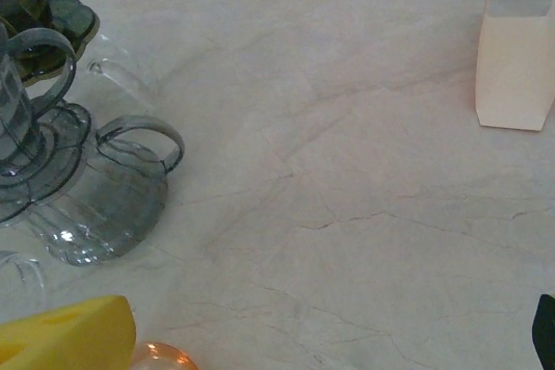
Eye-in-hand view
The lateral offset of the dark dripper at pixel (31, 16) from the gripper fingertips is eight inches left.
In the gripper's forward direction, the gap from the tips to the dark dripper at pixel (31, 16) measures eight inches.
